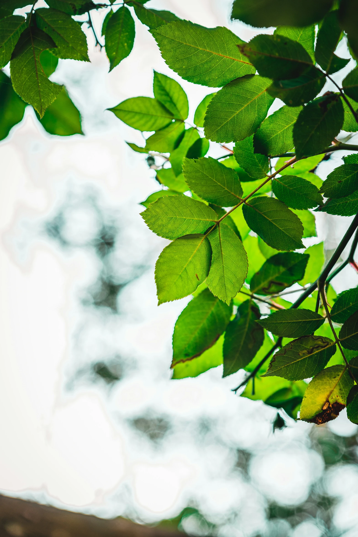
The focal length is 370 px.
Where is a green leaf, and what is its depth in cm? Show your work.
Pixel: (202, 52)
Endpoints: (151, 32), (254, 72)
Span in the image = sqrt((254 - 151)**2 + (72 - 32)**2) = 110 px
Real span ~ 5.5 cm
Depth = focal length * real span / span in the image = 370 * 5.5 / 110 = 18.5 cm
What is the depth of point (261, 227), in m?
0.20
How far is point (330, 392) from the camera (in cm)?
19.1
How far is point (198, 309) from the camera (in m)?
0.24
